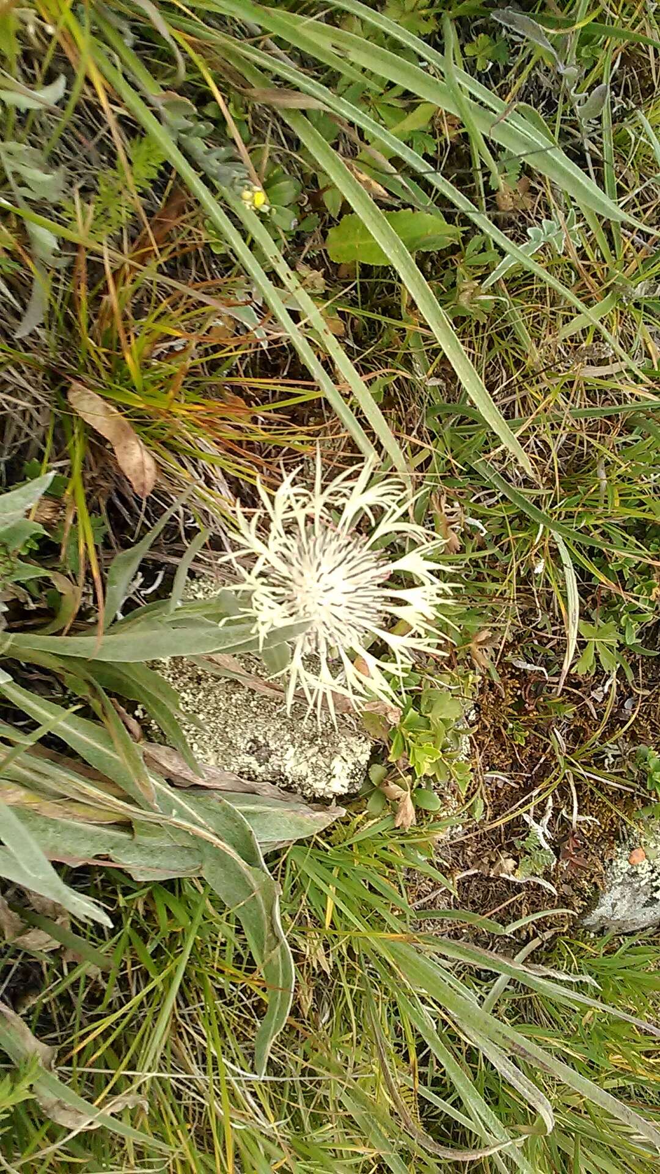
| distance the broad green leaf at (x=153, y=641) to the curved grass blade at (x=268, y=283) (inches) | 4 |
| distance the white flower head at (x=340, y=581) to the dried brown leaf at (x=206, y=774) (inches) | 5 |
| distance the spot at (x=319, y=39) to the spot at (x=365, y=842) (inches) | 10 |
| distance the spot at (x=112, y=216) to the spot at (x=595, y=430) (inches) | 8 |
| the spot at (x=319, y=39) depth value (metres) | 0.31 |
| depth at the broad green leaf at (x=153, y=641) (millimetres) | 287 |
